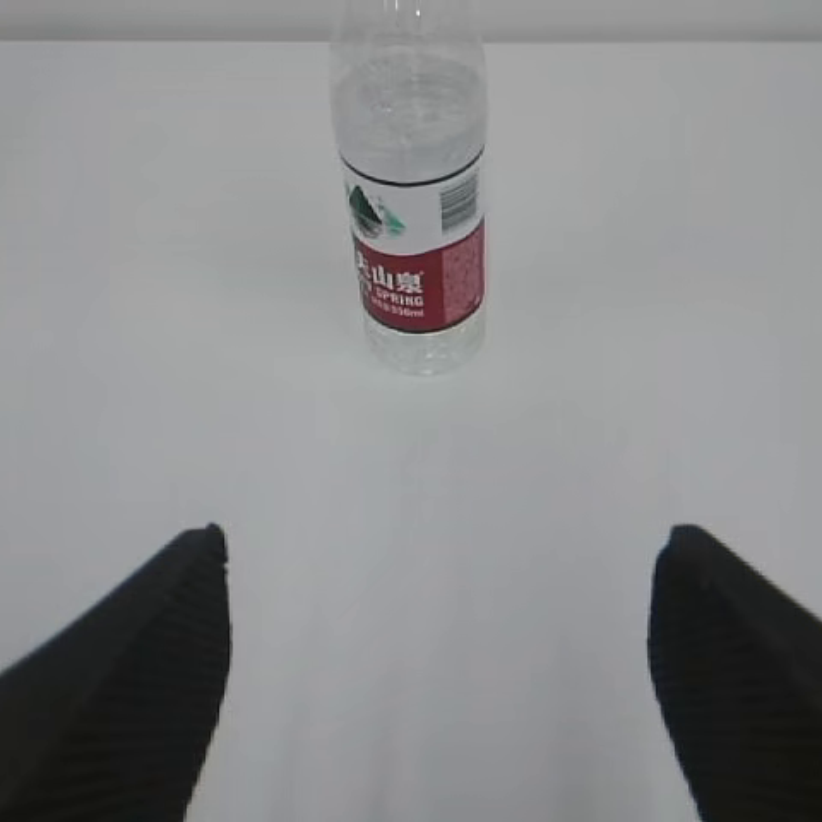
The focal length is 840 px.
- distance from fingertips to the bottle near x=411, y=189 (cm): 24
